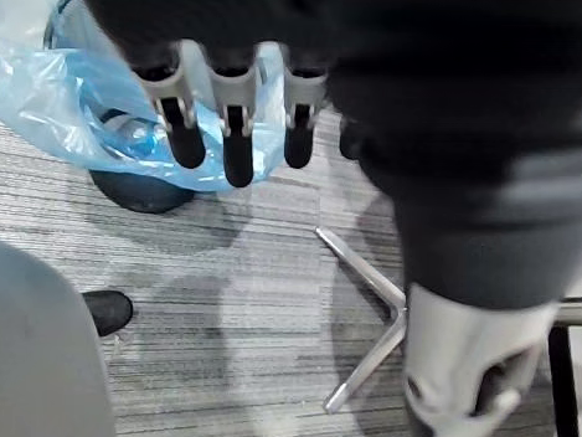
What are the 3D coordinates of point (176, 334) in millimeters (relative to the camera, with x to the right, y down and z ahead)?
(-169, 172, 539)

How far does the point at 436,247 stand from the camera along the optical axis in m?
0.056

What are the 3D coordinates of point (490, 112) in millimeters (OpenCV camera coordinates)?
(24, -12, 47)

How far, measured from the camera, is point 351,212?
2.393 ft

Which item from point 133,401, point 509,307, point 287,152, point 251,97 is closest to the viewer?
point 509,307

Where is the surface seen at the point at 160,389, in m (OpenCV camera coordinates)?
(-0.186, 0.243, 0.512)

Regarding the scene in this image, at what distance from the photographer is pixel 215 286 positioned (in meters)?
0.581

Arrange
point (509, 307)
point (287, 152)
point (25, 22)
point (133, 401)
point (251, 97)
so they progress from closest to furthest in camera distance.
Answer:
point (509, 307)
point (251, 97)
point (287, 152)
point (25, 22)
point (133, 401)

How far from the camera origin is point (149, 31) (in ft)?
0.202

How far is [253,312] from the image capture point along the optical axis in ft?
1.967

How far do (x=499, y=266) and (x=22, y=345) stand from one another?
0.141 meters

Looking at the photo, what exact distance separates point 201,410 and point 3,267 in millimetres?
484

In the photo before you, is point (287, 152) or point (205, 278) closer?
point (287, 152)

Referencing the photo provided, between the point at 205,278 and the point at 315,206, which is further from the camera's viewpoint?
the point at 315,206

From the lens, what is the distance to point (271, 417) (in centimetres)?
57.4

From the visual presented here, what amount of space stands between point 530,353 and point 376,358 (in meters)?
0.623

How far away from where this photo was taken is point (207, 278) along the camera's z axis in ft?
1.897

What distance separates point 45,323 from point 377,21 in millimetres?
146

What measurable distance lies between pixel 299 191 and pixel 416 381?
24.69 inches

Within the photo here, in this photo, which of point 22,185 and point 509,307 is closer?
point 509,307

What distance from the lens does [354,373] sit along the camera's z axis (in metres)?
0.633

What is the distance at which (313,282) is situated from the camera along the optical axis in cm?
66.0

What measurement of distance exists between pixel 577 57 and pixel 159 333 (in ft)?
1.852
